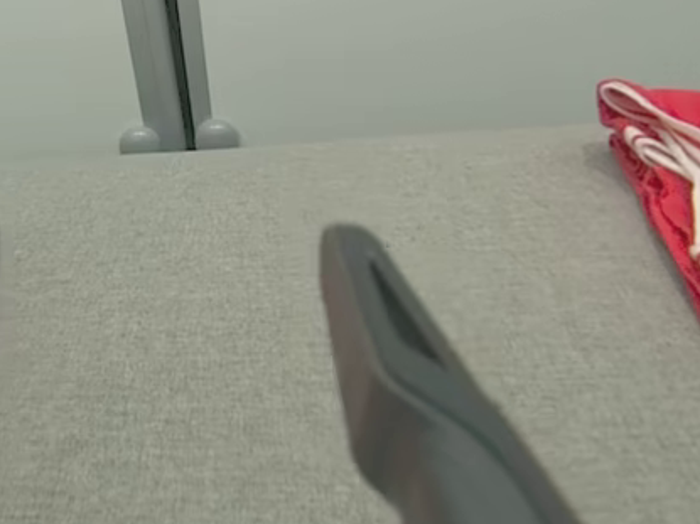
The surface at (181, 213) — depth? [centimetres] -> About 37.2 cm.
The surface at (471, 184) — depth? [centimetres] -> About 39.2 cm.
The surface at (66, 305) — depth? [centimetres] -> About 30.7 cm.
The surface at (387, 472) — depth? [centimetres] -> About 8.7 cm.
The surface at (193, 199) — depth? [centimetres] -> About 38.6 cm.
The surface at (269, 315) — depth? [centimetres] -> About 30.3 cm.
